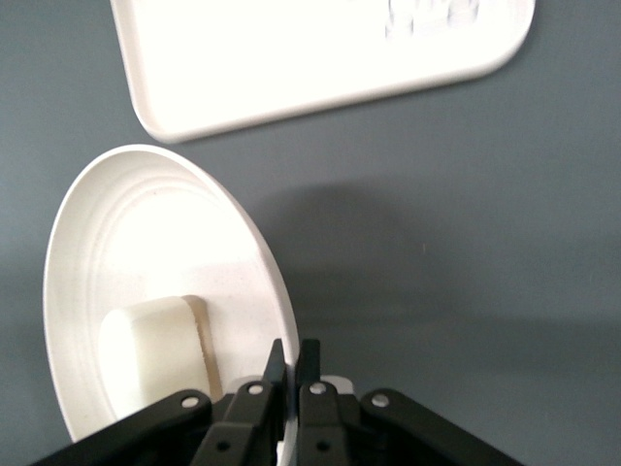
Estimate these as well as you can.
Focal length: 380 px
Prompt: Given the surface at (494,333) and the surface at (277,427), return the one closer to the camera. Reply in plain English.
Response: The surface at (277,427) is closest.

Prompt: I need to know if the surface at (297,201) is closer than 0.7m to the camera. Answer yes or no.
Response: yes

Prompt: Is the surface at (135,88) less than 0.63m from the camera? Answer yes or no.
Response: yes

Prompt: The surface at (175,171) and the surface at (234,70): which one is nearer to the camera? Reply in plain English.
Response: Closer: the surface at (175,171)

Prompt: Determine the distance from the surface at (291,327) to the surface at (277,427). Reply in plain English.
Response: The distance is about 0.034m.

